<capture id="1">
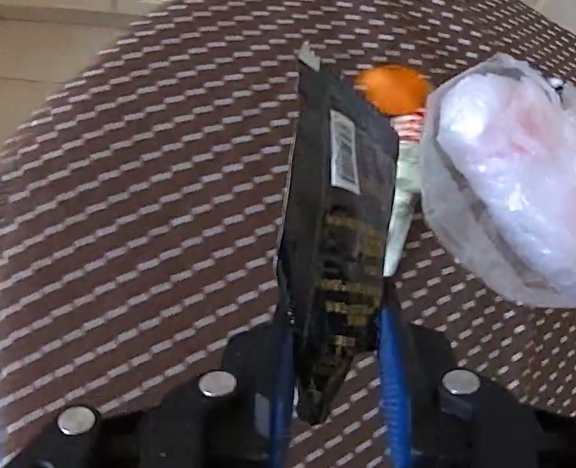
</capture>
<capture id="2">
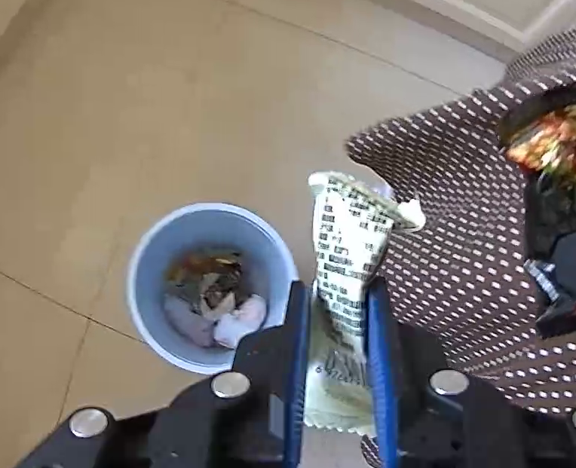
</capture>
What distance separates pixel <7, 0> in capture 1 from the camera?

Roughly 83.3 cm.

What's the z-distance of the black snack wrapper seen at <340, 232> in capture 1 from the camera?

Roughly 10.5 cm.

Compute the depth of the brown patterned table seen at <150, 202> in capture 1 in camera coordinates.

Roughly 21.9 cm.

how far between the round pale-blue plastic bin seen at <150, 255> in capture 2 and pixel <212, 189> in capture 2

Roughly 28.6 cm.

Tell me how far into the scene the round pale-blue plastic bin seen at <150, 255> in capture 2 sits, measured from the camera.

Roughly 69.1 cm.

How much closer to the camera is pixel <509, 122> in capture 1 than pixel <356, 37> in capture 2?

92.3 cm.

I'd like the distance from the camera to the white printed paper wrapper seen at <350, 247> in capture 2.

Roughly 11.6 cm.

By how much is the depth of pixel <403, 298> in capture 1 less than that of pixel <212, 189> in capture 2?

70.1 cm.

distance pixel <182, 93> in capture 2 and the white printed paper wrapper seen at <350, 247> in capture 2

Roughly 94.2 cm.

